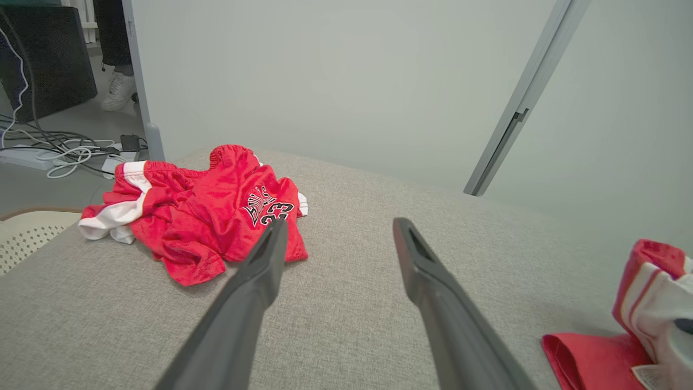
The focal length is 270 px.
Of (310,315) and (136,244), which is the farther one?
(136,244)

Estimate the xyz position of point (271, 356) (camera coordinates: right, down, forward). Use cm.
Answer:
(-5.5, 11.0, 19.4)

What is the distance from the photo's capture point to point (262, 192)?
304 mm

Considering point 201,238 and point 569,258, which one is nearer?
point 201,238

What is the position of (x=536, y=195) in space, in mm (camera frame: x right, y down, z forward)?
(558, -33, 767)

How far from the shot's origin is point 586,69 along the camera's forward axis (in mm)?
585

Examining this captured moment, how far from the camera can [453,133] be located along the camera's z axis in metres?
0.696

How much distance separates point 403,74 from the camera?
0.634m

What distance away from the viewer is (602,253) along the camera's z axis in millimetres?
392

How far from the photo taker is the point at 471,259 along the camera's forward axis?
0.313 meters

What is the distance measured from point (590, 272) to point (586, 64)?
53.1cm

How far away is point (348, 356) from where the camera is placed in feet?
0.666

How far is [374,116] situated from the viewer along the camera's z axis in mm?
697

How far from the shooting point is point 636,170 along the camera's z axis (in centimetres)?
68.1

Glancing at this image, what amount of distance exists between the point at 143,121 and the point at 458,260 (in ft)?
3.064

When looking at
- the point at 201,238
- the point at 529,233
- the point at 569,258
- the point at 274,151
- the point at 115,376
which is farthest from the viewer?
the point at 274,151

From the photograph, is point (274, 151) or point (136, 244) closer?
point (136, 244)

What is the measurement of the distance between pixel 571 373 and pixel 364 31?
26.70 inches

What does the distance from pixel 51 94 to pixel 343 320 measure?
184.4cm

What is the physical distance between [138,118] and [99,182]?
27.15 inches

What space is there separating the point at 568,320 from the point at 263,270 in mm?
327

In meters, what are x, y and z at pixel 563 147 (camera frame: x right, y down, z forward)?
(0.573, -0.159, 0.683)

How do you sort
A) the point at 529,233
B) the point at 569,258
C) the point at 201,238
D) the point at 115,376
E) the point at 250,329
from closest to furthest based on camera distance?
the point at 250,329, the point at 115,376, the point at 201,238, the point at 569,258, the point at 529,233
